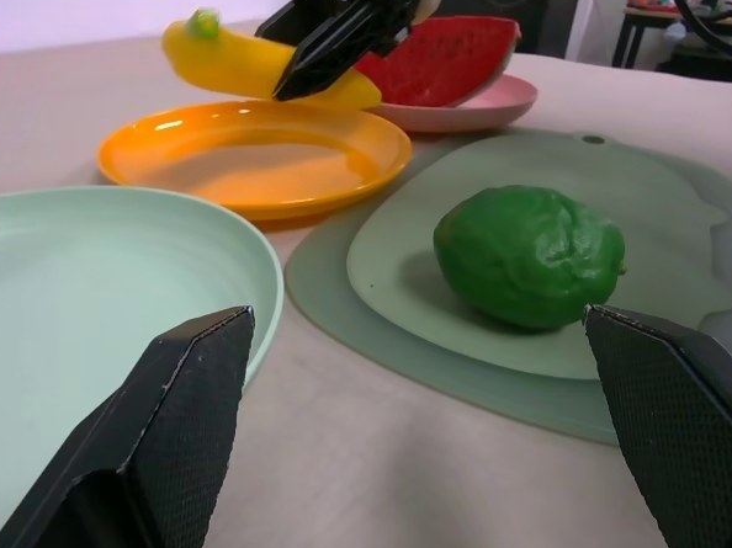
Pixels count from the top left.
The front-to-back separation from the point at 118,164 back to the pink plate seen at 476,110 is 8cm.
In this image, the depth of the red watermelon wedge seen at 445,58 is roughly 41cm.
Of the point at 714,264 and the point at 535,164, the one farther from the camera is the point at 535,164.
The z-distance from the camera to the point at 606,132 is 42cm.
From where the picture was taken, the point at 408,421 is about 16cm away.
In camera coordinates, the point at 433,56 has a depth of 41cm.
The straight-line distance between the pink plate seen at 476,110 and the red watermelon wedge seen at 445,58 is 7cm.
